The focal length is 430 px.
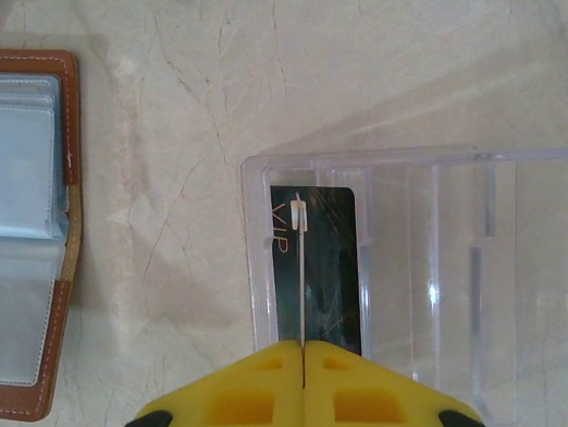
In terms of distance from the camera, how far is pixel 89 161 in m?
0.192

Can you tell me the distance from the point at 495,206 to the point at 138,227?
0.153m

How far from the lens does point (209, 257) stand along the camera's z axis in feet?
0.627

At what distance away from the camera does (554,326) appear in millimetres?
173

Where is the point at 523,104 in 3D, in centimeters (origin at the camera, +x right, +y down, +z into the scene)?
(9.4, -4.3, 16.3)

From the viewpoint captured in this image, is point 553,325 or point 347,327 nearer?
point 347,327

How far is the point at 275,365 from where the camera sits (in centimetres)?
8.1

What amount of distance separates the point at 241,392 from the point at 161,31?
15.8cm

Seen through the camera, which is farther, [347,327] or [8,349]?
[8,349]

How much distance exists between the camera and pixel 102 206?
19.5 centimetres

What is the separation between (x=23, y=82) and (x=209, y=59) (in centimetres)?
8.1

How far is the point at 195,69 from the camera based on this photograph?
180 mm

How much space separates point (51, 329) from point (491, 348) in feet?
0.615

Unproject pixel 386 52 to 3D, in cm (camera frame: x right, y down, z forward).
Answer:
(4.1, -6.4, 16.8)

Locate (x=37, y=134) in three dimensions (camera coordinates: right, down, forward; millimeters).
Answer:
(-103, -33, 181)

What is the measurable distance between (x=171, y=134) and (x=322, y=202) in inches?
3.20

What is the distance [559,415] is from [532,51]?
5.96 inches

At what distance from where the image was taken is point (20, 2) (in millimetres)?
186

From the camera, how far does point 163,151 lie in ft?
0.613

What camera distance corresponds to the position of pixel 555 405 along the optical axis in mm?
178

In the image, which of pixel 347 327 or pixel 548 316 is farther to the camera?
pixel 548 316
